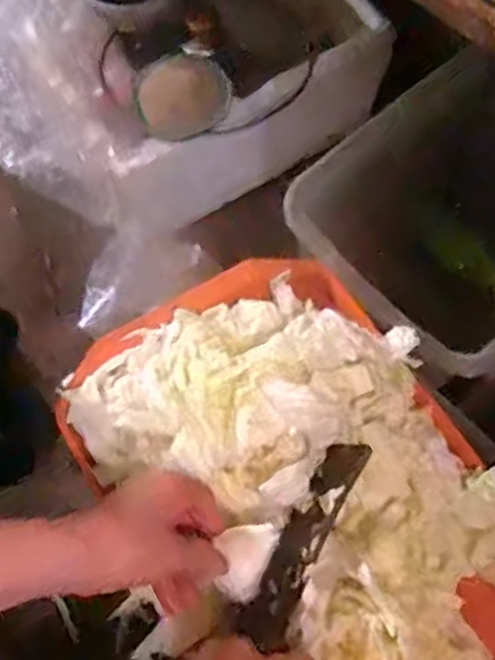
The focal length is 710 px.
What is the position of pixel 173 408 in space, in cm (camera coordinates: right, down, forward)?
(-6.1, 6.3, 58.6)

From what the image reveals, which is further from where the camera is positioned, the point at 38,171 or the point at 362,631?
the point at 38,171

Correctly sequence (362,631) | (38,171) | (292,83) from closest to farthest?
(362,631) < (38,171) < (292,83)

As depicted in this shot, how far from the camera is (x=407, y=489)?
593mm

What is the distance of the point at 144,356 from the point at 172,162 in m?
0.27

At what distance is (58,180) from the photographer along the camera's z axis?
0.72 m

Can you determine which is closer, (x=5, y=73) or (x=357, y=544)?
(x=357, y=544)

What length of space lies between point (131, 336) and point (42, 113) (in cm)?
29.0

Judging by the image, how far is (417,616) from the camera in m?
0.53

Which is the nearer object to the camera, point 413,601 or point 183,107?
point 413,601

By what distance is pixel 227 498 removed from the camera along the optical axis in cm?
55.8

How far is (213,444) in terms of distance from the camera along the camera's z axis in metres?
0.55

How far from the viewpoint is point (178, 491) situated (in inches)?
18.48

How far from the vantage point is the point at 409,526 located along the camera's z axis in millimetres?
573

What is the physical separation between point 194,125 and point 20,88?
192 millimetres

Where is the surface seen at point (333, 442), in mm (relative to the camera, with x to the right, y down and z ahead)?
(70, 91, 599)

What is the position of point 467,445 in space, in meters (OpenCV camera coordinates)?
(0.191, 0.099, 0.640)

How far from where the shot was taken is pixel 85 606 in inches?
20.39

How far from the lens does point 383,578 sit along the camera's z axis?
0.54 meters

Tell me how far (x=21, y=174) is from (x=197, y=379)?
320 millimetres

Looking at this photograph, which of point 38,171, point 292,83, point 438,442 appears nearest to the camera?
point 438,442

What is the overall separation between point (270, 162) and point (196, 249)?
0.15 metres

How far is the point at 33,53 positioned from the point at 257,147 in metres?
0.28
